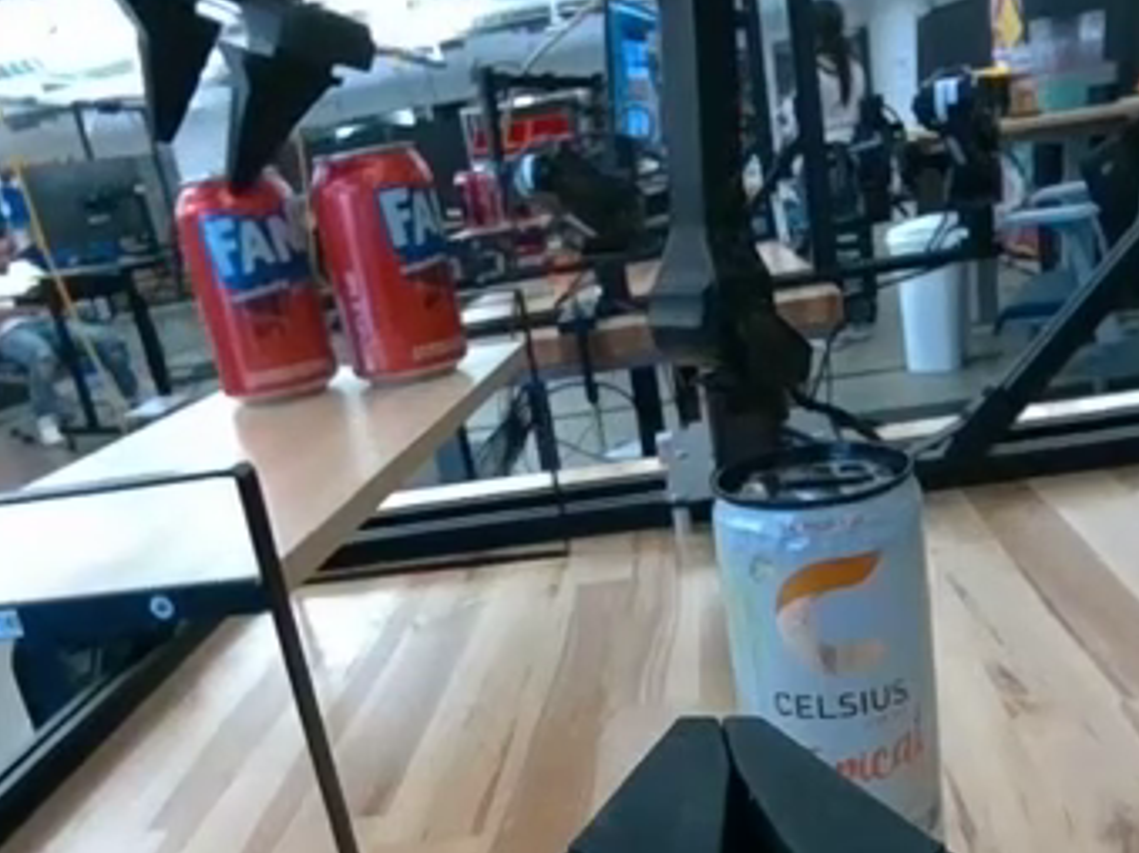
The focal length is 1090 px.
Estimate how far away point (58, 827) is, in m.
0.500
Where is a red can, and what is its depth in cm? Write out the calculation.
Location: (377, 213)
Edge pixels: (334, 278), (448, 249)
Size in the image = sqrt((448 - 334)**2 + (278 - 249)**2) = 118 px
Physical size ~ 6.5 cm
Depth = focal length * physical size / size in the image = 1090 * 6.5 / 118 = 60.0 cm
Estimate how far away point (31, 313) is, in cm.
403.4
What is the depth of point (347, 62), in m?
0.524
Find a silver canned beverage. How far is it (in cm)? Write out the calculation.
Location: (818, 502)
Edge pixels: (732, 652), (930, 633)
Size in the image = sqrt((930 - 732)**2 + (652 - 633)**2) = 199 px
Physical size ~ 5.5 cm
Depth = focal length * physical size / size in the image = 1090 * 5.5 / 199 = 30.1 cm
